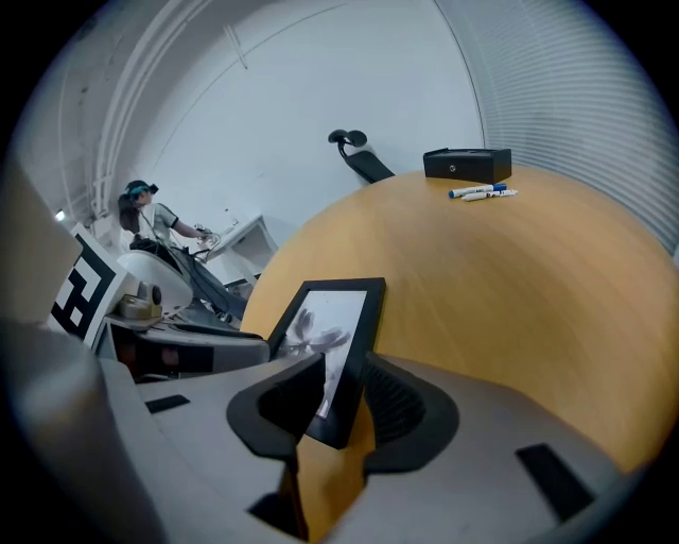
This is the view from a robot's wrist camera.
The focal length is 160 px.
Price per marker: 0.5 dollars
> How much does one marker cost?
0.5 dollars
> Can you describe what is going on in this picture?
A gripper with two dark, curved fingers is reaching toward a black-framed picture at the edge of a wooden table. A black box and some markers sit farther back on the table. On the left, a person wearing a headset is seated near a white desk.
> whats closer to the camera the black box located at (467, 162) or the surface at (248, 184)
the black box located at (467, 162)
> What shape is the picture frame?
The picture frame is rectangular.
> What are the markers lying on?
A wooden tabletop
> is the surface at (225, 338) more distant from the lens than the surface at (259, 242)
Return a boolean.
false
